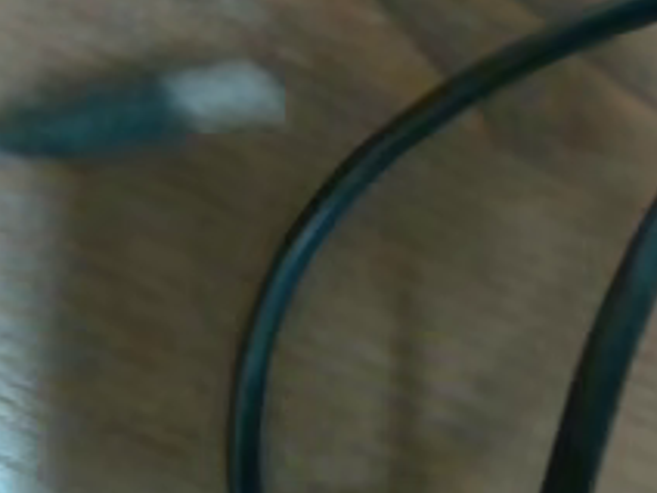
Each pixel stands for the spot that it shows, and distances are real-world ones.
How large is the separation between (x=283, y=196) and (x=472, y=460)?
0.164ft

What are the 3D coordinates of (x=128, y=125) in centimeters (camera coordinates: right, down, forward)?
(-2.9, -1.7, 14.7)

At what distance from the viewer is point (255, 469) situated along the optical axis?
14.9cm

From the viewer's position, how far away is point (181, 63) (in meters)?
0.149

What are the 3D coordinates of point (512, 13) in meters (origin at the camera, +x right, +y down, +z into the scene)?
(0.028, -0.035, 0.158)

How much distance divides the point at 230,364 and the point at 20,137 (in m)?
0.045

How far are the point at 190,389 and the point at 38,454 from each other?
0.079 feet

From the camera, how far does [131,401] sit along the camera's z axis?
5.77 inches

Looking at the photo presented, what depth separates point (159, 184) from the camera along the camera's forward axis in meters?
0.148

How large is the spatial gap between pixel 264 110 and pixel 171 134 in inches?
0.56

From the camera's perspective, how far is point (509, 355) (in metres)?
0.157

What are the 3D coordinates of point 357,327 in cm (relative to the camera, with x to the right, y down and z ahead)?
(0.4, 1.2, 15.3)

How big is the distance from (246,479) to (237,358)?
18mm

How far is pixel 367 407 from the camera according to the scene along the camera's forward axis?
0.153 metres

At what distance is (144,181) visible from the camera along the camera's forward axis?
14.7 centimetres

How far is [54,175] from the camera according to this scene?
0.145 metres

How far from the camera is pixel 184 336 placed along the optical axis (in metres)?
0.148

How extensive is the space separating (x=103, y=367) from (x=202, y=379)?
15 mm
